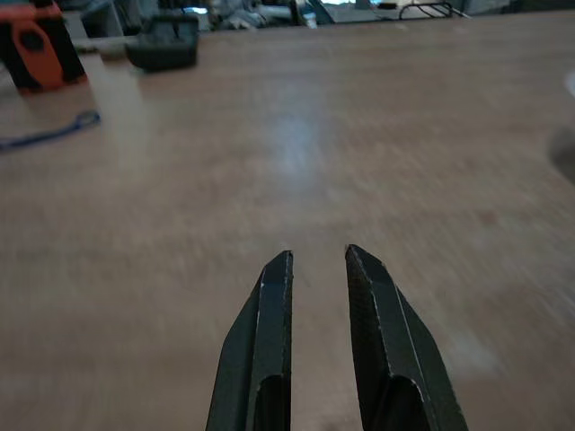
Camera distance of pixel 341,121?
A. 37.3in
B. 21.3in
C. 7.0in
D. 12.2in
D.
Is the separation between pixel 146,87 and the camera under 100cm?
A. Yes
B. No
A.
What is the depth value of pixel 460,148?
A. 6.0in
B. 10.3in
B.
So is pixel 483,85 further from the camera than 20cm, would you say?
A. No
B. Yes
B.
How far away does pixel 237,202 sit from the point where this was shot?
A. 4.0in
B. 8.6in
B.
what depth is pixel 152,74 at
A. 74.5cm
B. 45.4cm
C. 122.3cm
B.
